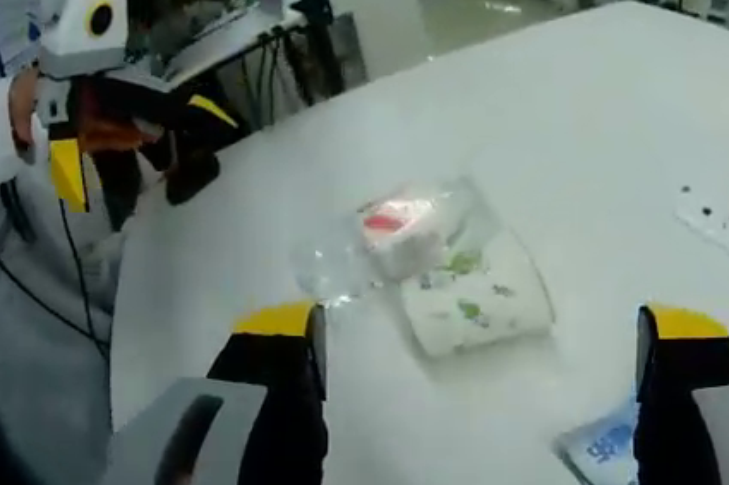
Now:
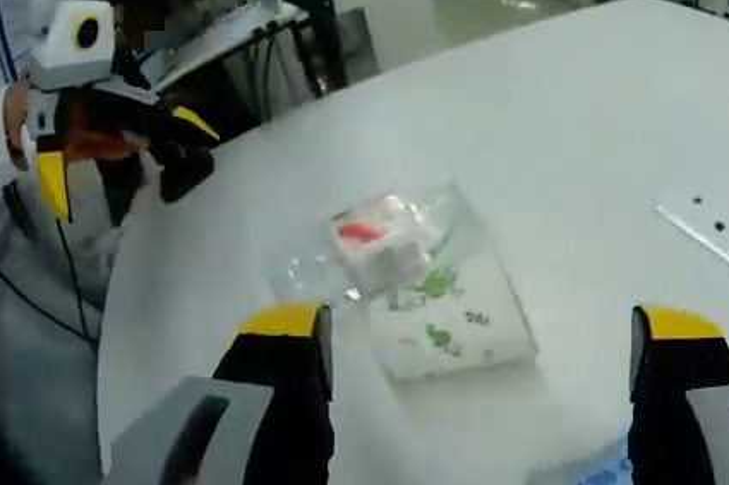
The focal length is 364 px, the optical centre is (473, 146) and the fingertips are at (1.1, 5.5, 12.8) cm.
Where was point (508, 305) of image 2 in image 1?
[531, 279]
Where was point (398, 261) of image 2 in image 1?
[420, 249]
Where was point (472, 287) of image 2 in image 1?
[497, 264]
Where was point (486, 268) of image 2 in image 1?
[509, 246]
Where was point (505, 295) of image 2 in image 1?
[528, 270]
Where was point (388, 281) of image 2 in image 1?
[411, 268]
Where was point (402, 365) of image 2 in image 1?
[433, 339]
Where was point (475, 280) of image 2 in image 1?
[500, 257]
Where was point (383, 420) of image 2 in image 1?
[414, 395]
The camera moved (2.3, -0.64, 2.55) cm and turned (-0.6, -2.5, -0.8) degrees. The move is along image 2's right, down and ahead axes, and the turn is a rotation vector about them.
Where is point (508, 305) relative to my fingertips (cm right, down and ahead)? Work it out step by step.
Same point in image 1: (531, 279)
Lens distortion: small
Corrected for the turn = (531, 279) rotated by (0.6, 2.5, 0.8) degrees = (545, 277)
Disparity in x = 545 - 508 = 37 px
Pixels from centre = 545 - 473 = 72 px
Depth = (focal length * move right - pixels from centre * move ahead) / disparity = (364 * 2.3 - 72 * 2.55) / 37 = (837.2 - 183.6) / 37 = 653.6 / 37 = 17.7 cm
Right of the camera ~ 1.8 cm
Down from the camera ~ 8.3 cm
Offset = (right, down, depth) - fingertips = (1.8, 8.3, 17.7) - (1.1, 5.5, 12.8) = (0.7, 2.8, 4.9) cm
Between the fingers? no
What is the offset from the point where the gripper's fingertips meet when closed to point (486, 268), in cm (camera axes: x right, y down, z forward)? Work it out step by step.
Same point in image 1: (509, 246)
Lens distortion: small
Corrected for the turn = (509, 246) rotated by (0.6, 2.5, 0.8) degrees = (524, 243)
Disparity in x = 524 - 486 = 38 px
Pixels from centre = 524 - 473 = 51 px
Depth = (focal length * move right - pixels from centre * move ahead) / disparity = (364 * 2.3 - 51 * 2.55) / 38 = (837.2 - 130.05) / 38 = 707.15 / 38 = 18.6 cm
Right of the camera ~ 0.7 cm
Down from the camera ~ 6.5 cm
Offset = (right, down, depth) - fingertips = (0.7, 6.5, 18.6) - (1.1, 5.5, 12.8) = (-0.4, 1.0, 5.8) cm
Between the fingers? no
